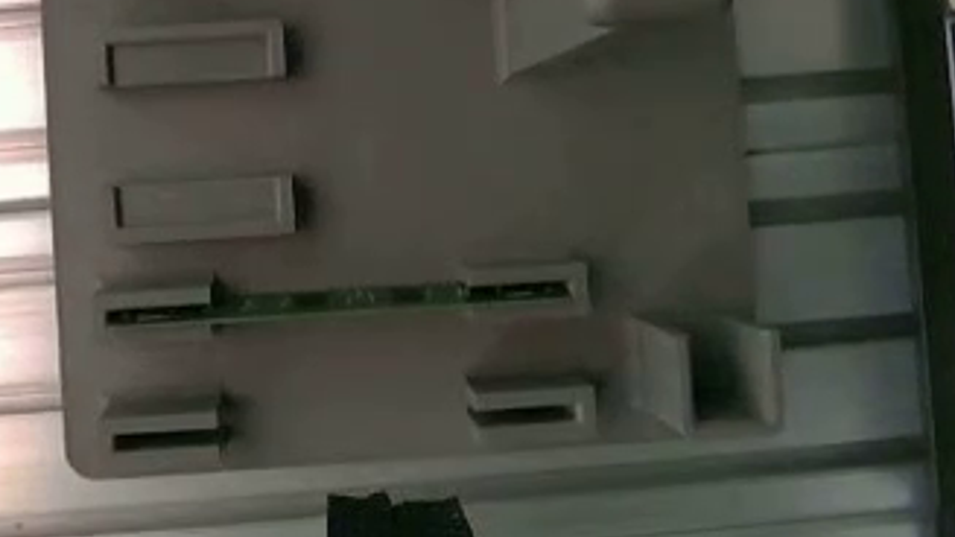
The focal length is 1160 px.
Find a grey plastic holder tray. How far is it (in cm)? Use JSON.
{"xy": [395, 91], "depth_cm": 36.1}
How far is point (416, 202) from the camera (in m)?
0.360
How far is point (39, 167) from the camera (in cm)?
36.6
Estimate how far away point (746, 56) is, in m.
0.372
